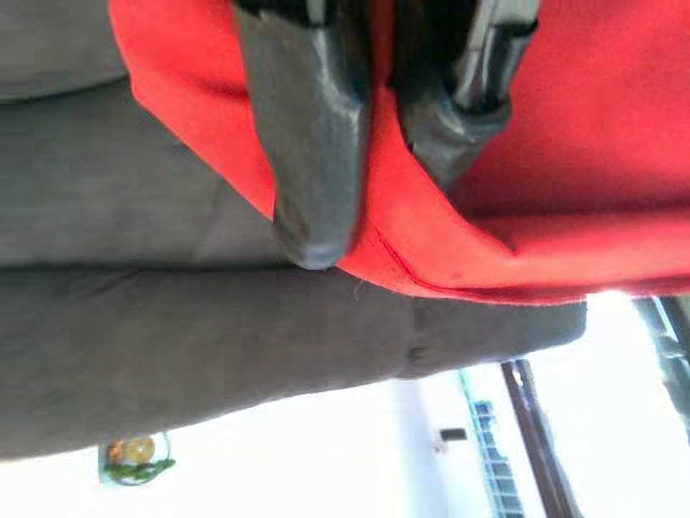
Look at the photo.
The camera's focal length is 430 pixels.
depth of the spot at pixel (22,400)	48 cm.
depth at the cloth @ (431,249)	7 cm.
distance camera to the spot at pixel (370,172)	7 cm.
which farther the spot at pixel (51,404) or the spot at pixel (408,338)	The spot at pixel (408,338).
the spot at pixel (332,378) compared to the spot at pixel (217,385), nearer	The spot at pixel (217,385).
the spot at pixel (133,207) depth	55 cm.
